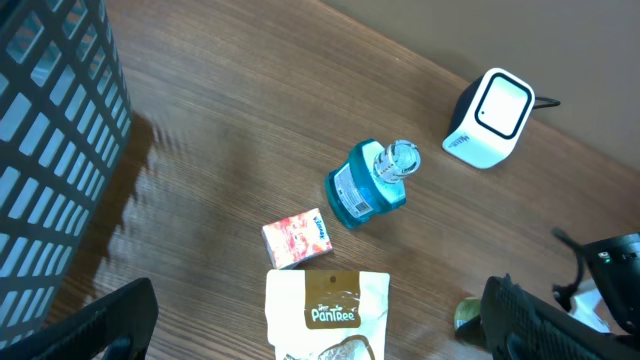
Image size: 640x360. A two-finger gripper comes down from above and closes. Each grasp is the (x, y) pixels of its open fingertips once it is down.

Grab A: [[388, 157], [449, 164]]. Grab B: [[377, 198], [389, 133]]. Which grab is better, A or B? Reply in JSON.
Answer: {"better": "B", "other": "finger_hits_object"}

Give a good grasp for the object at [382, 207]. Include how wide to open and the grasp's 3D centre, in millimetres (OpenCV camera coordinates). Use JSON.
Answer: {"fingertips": [[360, 138], [421, 194]], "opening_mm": 78, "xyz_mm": [67, -13, 307]}

